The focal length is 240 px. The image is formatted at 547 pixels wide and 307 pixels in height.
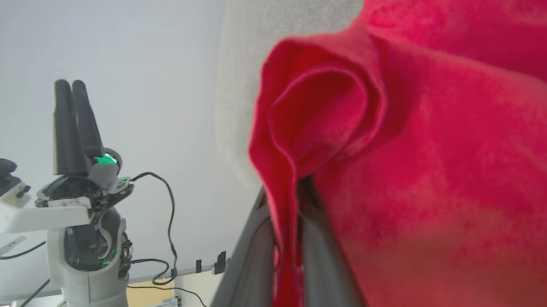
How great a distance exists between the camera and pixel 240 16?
0.35 meters

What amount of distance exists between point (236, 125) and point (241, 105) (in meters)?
0.03

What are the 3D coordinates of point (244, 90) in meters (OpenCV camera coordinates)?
(-0.039, -0.086, 0.329)

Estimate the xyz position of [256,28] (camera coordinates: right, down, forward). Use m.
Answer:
(-0.021, -0.156, 0.300)

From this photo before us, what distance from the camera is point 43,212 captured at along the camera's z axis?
200 millimetres

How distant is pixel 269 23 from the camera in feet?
0.88

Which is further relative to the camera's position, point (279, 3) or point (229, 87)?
point (229, 87)

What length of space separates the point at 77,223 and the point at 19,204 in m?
0.05

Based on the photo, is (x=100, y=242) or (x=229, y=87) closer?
(x=100, y=242)

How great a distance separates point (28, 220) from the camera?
195 millimetres

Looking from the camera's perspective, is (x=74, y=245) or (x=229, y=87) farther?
(x=229, y=87)

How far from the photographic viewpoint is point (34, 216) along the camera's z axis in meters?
0.20

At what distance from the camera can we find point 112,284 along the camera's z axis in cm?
26.3

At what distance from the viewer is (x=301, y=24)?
0.707 feet

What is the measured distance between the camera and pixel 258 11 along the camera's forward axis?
11.66 inches

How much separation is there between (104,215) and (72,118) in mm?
100

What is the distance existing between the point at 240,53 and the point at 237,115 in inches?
3.48
